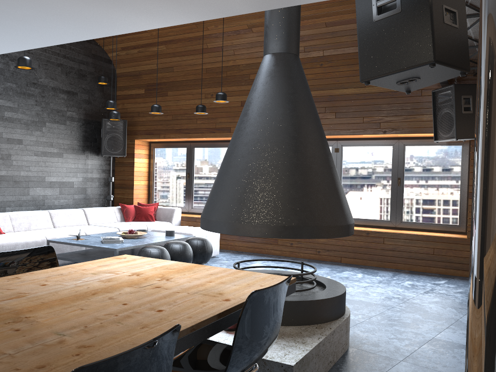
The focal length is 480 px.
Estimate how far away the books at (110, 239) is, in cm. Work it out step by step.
Opposite edges: (101, 239), (122, 238)
Real size ≈ 25.3 cm
Apparent size = √((122 − 101)² + (239 − 238)²) = 21 px
Distance = focal length × real size ÷ apparent size = 480 × 25.3 ÷ 21 = 578.3 cm
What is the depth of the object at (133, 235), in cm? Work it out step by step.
Opposite edges: (117, 234), (147, 233)
Real size ≈ 39.5 cm
Apparent size = √((147 − 117)² + (234 − 233)²) = 30 px
Distance = focal length × real size ÷ apparent size = 480 × 39.5 ÷ 30 = 632.0 cm
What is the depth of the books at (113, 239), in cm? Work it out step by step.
Opposite edges: (102, 240), (123, 239)
Real size ≈ 26.4 cm
Apparent size = √((123 − 102)² + (240 − 239)²) = 21 px
Distance = focal length × real size ÷ apparent size = 480 × 26.4 ÷ 21 = 603.4 cm
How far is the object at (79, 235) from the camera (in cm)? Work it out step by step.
Opposite edges: (68, 236), (87, 235)
Real size ≈ 23.7 cm
Apparent size = √((87 − 68)² + (236 − 235)²) = 19 px
Distance = focal length × real size ÷ apparent size = 480 × 23.7 ÷ 19 = 598.7 cm
